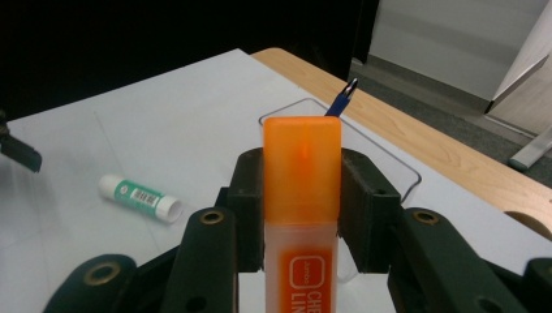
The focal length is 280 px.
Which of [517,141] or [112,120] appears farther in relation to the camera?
[517,141]

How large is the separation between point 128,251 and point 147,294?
247mm

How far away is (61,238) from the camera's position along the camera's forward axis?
0.937ft

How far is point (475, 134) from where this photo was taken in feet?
4.42

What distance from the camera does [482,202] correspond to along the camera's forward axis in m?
0.30

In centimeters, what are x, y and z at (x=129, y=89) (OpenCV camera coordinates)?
(-25.6, -11.7, 49.3)

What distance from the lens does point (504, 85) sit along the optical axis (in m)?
1.39

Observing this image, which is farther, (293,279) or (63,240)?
(63,240)

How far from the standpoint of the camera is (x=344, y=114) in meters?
0.46

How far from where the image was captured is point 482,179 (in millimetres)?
348

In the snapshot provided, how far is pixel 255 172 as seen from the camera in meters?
0.09

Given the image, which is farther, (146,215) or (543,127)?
(543,127)

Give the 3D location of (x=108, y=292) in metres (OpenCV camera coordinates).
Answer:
(-0.031, 0.025, 0.052)

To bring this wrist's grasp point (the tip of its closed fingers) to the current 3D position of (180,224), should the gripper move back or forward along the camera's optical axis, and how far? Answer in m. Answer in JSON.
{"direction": "forward", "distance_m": 0.180}

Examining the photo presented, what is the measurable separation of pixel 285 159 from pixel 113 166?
1.113ft

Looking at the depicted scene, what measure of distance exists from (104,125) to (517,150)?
158.2 centimetres

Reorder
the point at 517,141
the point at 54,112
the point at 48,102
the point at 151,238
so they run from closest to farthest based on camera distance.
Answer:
the point at 151,238 < the point at 54,112 < the point at 48,102 < the point at 517,141

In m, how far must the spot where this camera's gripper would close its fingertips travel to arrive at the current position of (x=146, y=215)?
0.25

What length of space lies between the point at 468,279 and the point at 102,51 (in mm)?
991

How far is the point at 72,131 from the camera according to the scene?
412 mm

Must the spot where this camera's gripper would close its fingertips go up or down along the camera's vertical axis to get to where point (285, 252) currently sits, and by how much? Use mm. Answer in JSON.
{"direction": "down", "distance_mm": 25}

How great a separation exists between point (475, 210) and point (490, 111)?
148.6cm

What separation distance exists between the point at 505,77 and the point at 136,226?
1.65 m

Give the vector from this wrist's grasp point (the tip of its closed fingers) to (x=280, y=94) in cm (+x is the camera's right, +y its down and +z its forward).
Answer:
(0.0, -10.7, 35.2)

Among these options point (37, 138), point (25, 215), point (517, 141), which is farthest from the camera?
point (517, 141)

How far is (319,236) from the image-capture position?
0.302 ft

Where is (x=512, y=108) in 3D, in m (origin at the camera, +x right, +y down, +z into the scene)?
(1.218, -0.242, 1.444)
